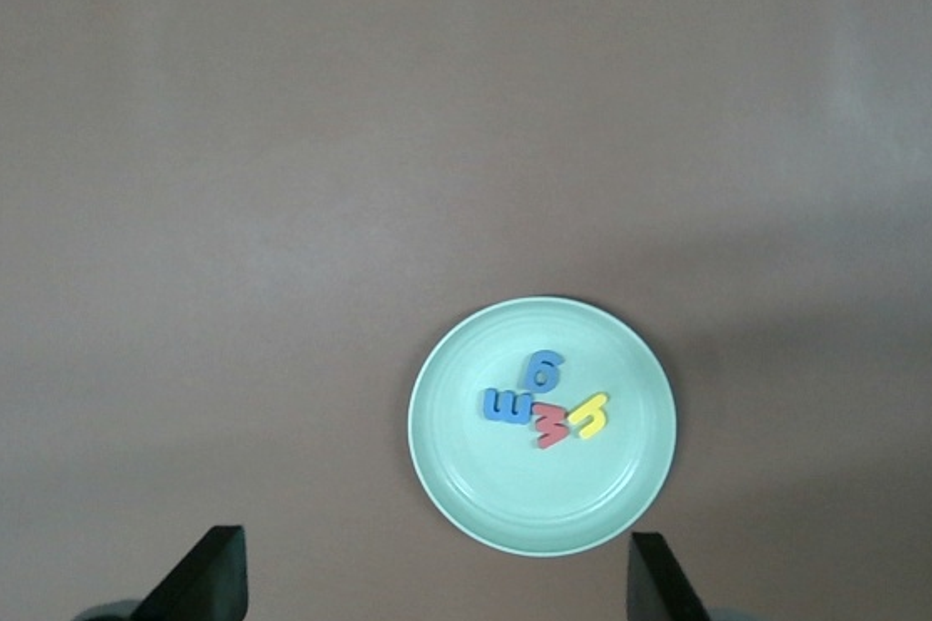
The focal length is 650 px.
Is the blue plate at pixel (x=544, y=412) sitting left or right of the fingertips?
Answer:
Right
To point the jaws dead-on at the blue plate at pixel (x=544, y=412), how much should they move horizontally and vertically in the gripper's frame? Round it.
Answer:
Right 0.06 metres; down 0.04 metres
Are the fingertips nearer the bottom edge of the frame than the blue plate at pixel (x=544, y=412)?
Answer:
Yes
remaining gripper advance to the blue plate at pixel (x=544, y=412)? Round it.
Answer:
0.34 metres
